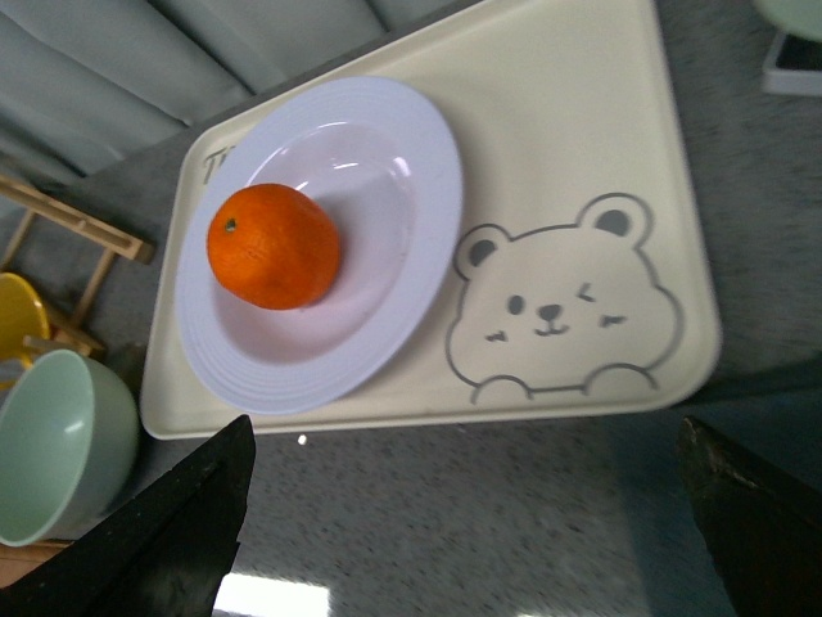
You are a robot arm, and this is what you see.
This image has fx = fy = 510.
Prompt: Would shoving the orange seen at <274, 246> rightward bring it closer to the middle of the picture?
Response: yes

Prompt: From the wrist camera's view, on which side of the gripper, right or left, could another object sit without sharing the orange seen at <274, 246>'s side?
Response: right

